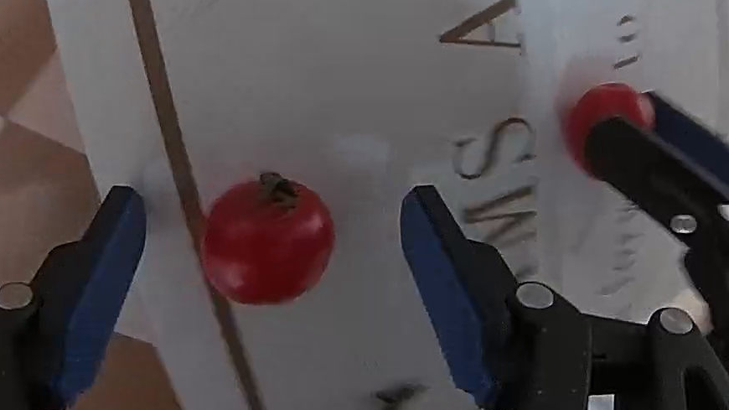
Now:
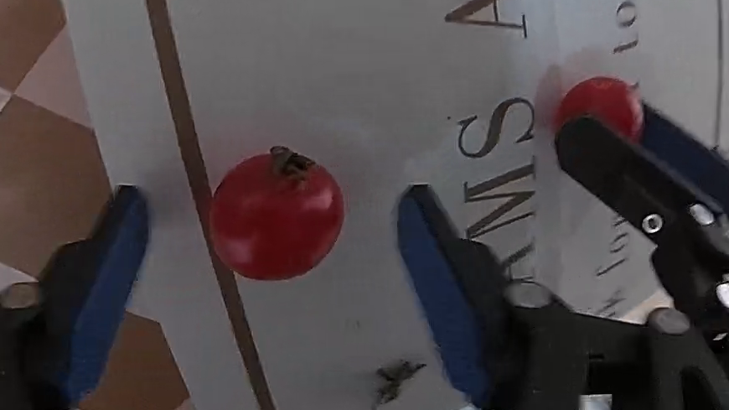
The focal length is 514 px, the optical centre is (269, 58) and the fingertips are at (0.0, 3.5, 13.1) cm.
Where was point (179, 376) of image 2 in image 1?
[176, 397]
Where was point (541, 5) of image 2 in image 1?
[539, 22]
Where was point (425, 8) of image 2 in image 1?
[419, 27]
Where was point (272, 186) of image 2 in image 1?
[262, 212]
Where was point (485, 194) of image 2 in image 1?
[484, 216]
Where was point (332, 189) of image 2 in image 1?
[322, 214]
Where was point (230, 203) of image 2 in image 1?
[220, 229]
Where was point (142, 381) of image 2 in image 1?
[139, 402]
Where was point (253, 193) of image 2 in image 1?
[243, 219]
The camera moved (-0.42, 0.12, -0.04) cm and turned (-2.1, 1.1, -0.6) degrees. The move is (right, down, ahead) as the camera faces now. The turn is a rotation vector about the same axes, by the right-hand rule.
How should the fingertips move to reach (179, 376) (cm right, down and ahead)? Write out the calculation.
In image 1: (176, 397)
Lens distortion: too large to triangulate
Depth by eye ≈ 12.5 cm
Right of the camera ≈ -2.6 cm
Down from the camera ≈ 9.1 cm
Offset = (right, down, depth) - fingertips = (-2.6, 9.1, 12.5) - (0.0, 3.5, 13.1) = (-2.6, 5.6, -0.6) cm
Between the fingers? no
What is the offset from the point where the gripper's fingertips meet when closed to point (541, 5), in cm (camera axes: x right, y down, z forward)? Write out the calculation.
In image 1: (539, 22)
Lens distortion: too large to triangulate
Depth by eye ≈ 13.2 cm
Right of the camera ≈ 7.8 cm
Down from the camera ≈ -1.5 cm
Offset = (right, down, depth) - fingertips = (7.8, -1.5, 13.2) - (0.0, 3.5, 13.1) = (7.8, -5.0, 0.1) cm
Between the fingers? no
